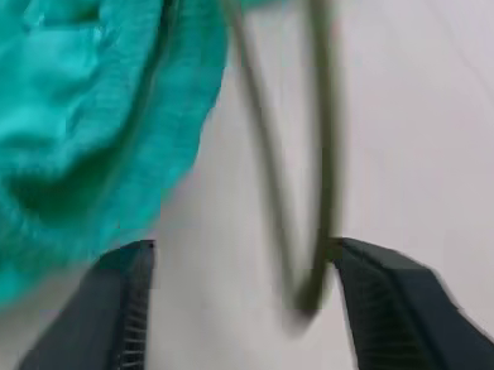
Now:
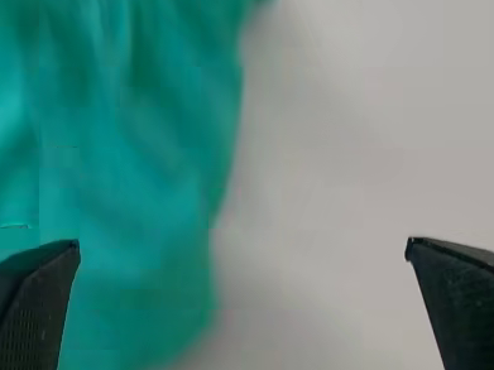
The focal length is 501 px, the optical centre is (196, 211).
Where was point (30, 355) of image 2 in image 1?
on the gripper
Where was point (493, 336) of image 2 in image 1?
on the gripper
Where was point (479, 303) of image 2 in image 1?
on the gripper
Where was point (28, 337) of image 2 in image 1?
on the gripper
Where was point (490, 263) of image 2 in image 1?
on the gripper
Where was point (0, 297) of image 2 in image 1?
on the gripper
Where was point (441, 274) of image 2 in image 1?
on the gripper
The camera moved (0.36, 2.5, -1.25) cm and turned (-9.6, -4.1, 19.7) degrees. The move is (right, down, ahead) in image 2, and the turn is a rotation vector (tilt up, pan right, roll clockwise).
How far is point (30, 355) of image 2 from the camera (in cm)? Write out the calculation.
Same point in image 1: it moves with the camera, so can't triangulate
Depth by eye ≈ 7.6 cm
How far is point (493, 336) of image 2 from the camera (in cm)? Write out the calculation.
Same point in image 1: it moves with the camera, so can't triangulate
Depth by eye ≈ 7.5 cm
